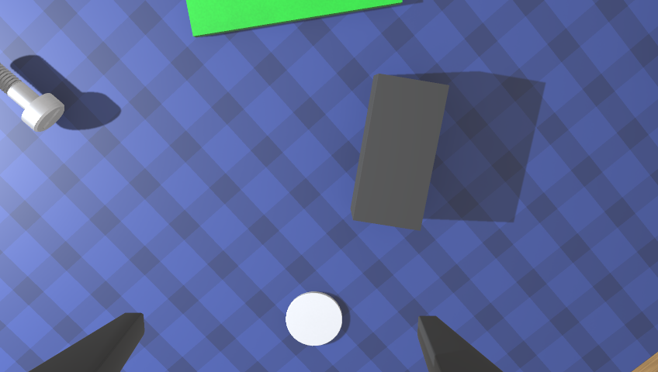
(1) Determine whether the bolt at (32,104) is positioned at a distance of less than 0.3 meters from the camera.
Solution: Yes.
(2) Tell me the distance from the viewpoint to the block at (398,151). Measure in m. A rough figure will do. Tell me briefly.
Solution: Estimated at 0.20 meters.
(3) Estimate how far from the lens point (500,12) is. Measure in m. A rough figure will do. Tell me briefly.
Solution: It's roughly 0.21 meters from the lens.
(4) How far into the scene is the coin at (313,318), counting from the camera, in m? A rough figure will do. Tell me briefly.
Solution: The coin at (313,318) sits about 0.23 meters away.
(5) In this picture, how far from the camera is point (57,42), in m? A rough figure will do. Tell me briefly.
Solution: 0.21 meters from the camera.
